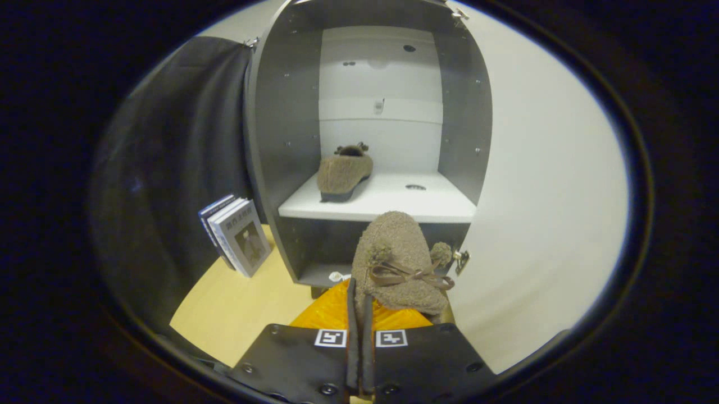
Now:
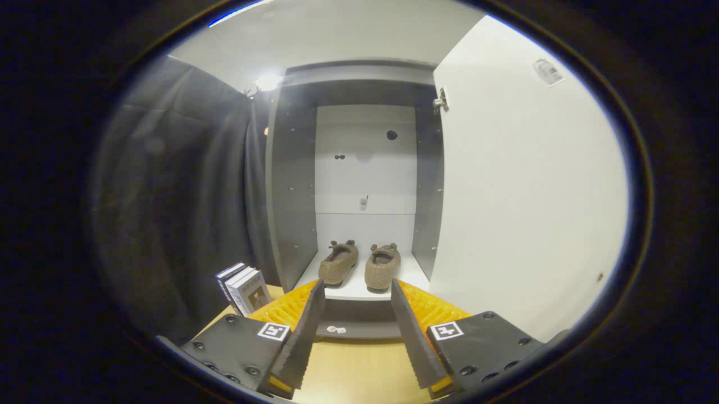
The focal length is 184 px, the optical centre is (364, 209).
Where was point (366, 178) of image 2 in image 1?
[381, 82]
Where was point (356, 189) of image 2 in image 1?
[369, 93]
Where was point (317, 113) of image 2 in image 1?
[322, 30]
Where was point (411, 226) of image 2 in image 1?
[437, 140]
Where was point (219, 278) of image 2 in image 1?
[202, 216]
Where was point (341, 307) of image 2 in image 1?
[350, 240]
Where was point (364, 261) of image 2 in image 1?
[380, 176]
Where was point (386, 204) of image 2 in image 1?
[407, 111]
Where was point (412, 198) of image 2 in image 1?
[437, 106]
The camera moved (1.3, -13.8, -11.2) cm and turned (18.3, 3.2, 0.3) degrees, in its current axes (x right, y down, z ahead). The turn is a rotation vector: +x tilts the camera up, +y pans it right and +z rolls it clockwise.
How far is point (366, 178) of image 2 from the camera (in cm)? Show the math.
In image 1: (381, 82)
Lens distortion: too large to triangulate
Estimated depth ≈ 60.4 cm
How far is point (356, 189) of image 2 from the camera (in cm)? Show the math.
In image 1: (369, 93)
Lens distortion: too large to triangulate
Estimated depth ≈ 61.0 cm
